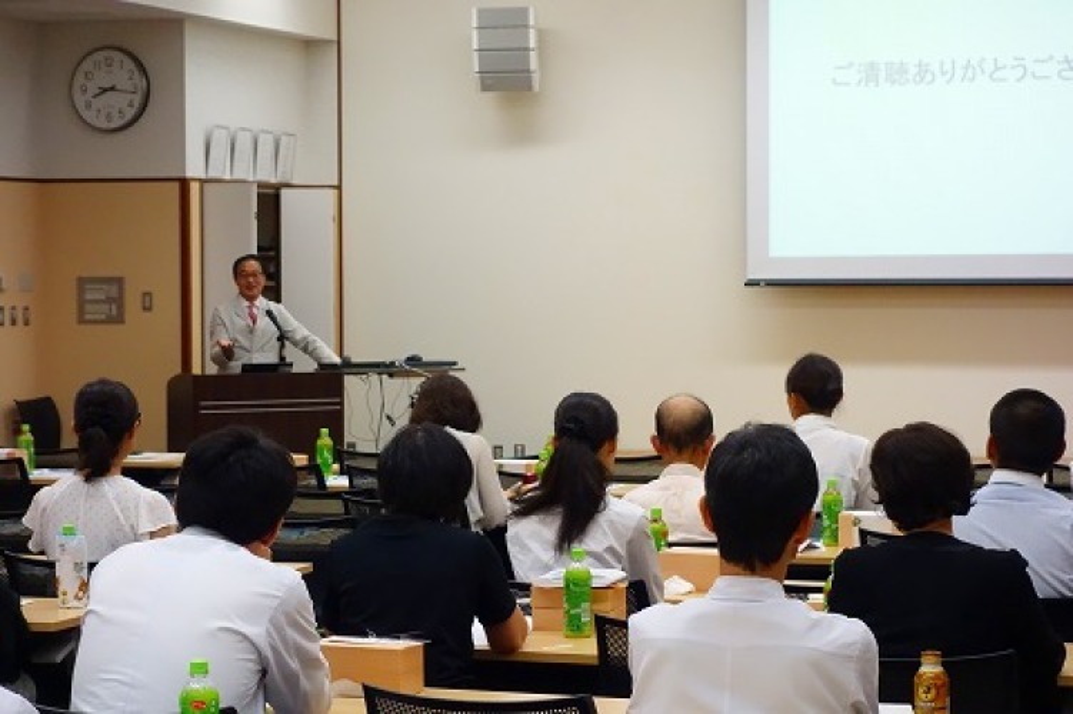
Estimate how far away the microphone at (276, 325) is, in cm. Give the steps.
Edges: (268, 308), (283, 340)
Physical span parallel to the image plane: about 22.0 cm
Span in pixels = sqrt((283 - 268)^2 + (340 - 308)^2) = 35 px
Focal length: about 1810 px
Distance from the camera = focal length * physical span / span in pixels = 1810 * 22.0 / 35 = 1137.7 cm
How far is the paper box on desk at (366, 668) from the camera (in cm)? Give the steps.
Edges: (322, 651), (424, 651)
Physical span parallel to the image plane: about 22.8 cm
Span in pixels = 424 - 322 = 102 px
Distance from the camera = focal length * physical span / span in pixels = 1810 * 22.8 / 102 = 404.6 cm
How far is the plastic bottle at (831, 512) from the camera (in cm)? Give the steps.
Edges: (832, 478), (831, 546)
Physical span parallel to the image plane: about 23.7 cm
Span in pixels = sqrt((832 - 831)^2 + (546 - 478)^2) = 68 px
Distance from the camera = focal length * physical span / span in pixels = 1810 * 23.7 / 68 = 630.8 cm
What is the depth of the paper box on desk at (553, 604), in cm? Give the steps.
Edges: (531, 608), (626, 604)
Physical span parallel to the image plane: about 25.2 cm
Span in pixels = sqrt((626 - 531)^2 + (608 - 604)^2) = 95 px
Distance from the camera = focal length * physical span / span in pixels = 1810 * 25.2 / 95 = 480.1 cm
